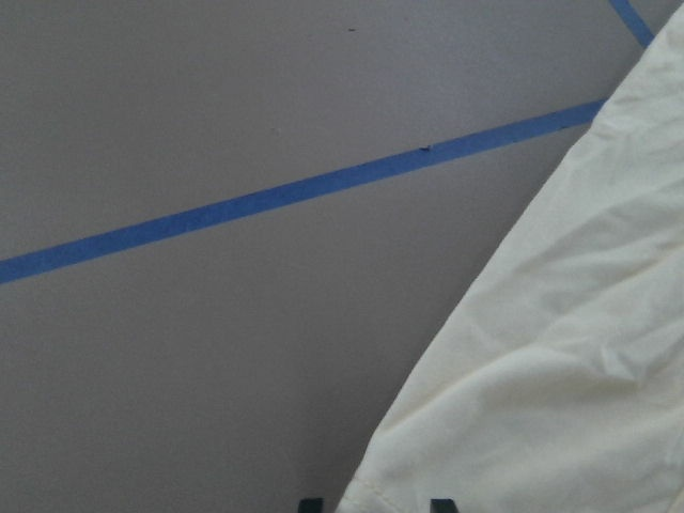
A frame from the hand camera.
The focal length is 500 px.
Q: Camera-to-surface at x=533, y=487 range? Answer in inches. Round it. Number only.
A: 6
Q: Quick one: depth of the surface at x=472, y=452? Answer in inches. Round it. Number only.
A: 7
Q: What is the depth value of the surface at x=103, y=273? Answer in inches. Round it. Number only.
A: 8
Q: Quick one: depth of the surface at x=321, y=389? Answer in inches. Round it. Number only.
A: 7
